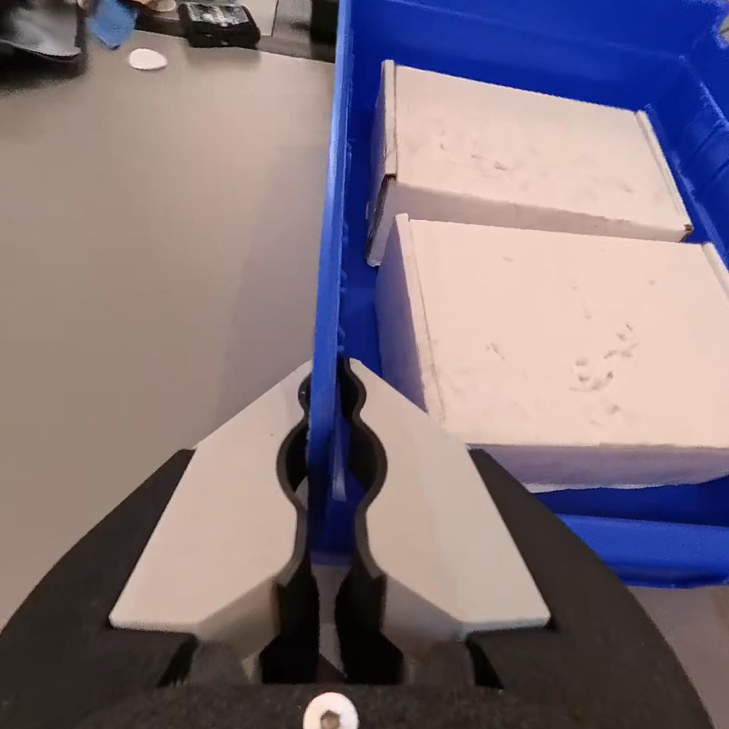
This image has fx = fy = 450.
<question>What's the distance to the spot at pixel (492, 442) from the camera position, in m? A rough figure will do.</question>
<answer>0.15 m</answer>
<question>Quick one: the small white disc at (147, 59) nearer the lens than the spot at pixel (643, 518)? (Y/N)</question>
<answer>N</answer>
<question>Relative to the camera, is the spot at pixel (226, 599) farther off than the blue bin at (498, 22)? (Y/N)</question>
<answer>N</answer>
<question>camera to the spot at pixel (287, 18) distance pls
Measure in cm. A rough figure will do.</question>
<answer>41 cm</answer>
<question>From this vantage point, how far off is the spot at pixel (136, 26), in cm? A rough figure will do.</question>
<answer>36 cm</answer>
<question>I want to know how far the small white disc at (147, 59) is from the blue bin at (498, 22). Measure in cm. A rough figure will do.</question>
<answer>24 cm</answer>
